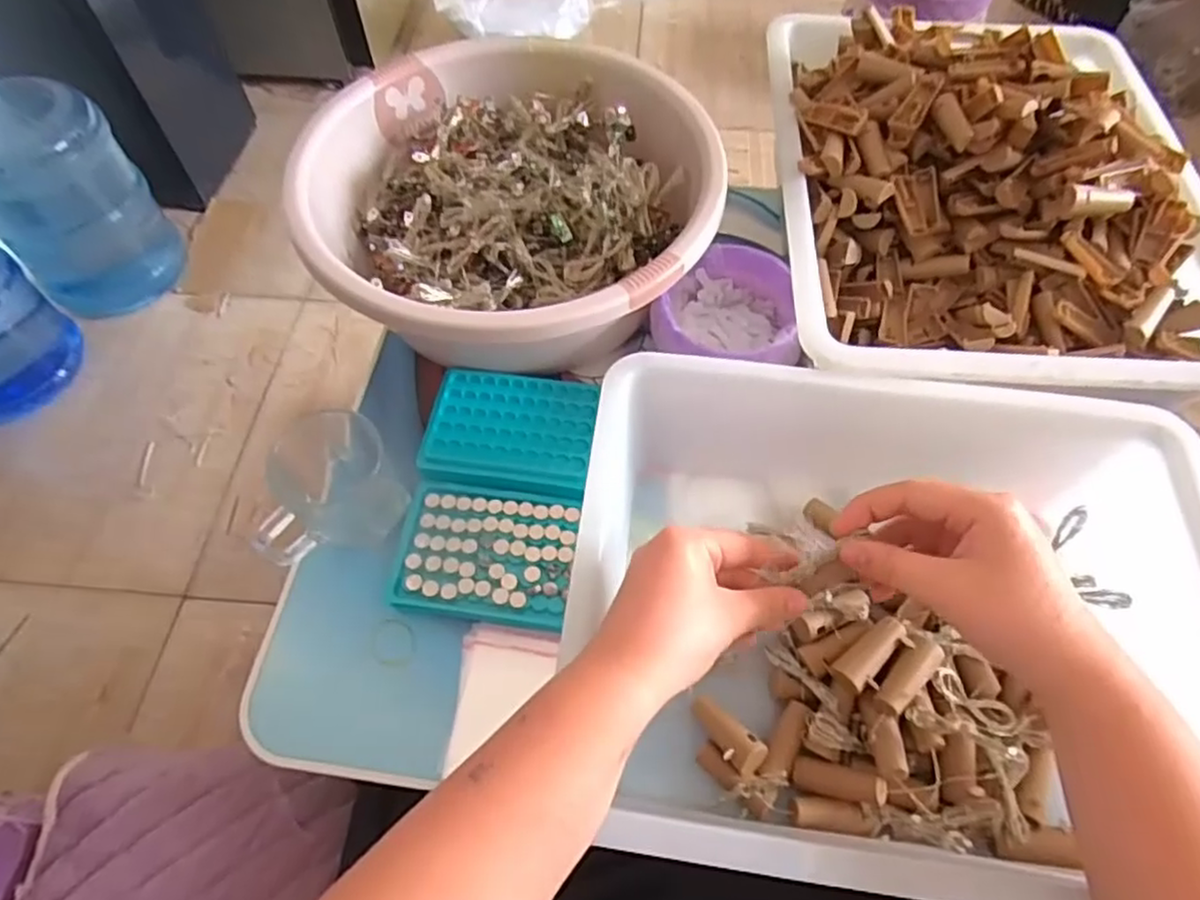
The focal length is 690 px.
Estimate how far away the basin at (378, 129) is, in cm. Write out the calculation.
Opposite edges: (282, 198), (727, 198)
Real span: about 37.5 cm
Apparent span = 727 - 282 = 445 px
Distance = focal length * real span / apparent span = 690 * 37.5 / 445 = 58.1 cm
